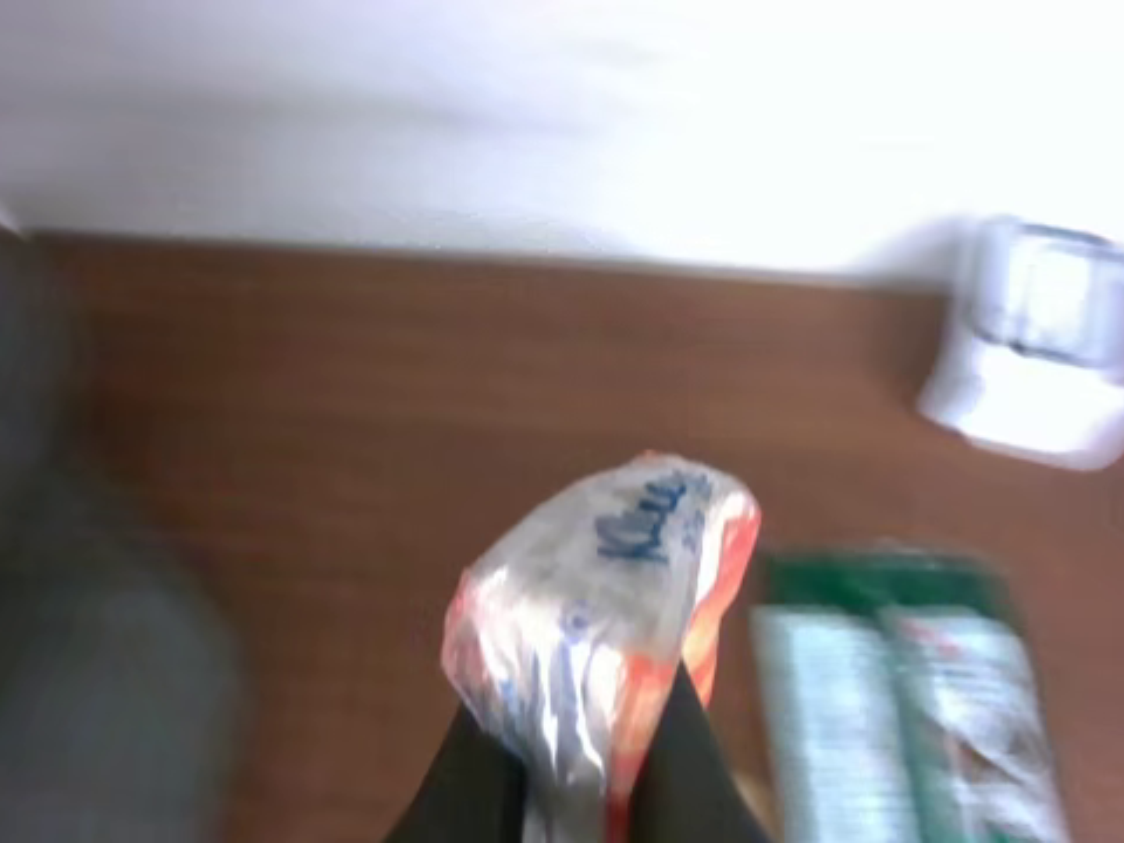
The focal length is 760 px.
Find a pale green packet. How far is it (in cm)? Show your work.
Location: (900, 689)
Opposite edges: (764, 696), (1036, 696)
Size in pixels = 1036 - 764 = 272 px
Real size ≈ 14.9 cm
Depth = focal length · real size / size in pixels = 760 · 14.9 / 272 = 41.6 cm
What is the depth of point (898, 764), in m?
0.386
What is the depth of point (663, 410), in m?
0.516
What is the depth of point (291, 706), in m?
0.423
